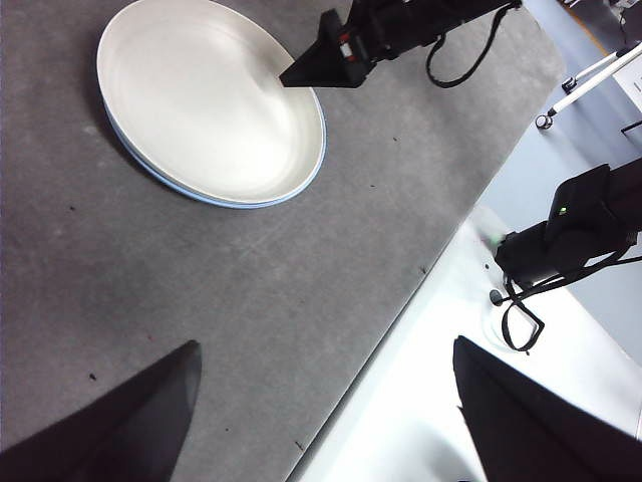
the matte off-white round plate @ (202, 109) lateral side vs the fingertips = left
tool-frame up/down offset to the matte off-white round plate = up 0.038 m
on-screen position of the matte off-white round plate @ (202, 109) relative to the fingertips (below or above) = above
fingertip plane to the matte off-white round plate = 0.327 m
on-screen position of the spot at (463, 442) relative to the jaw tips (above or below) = below
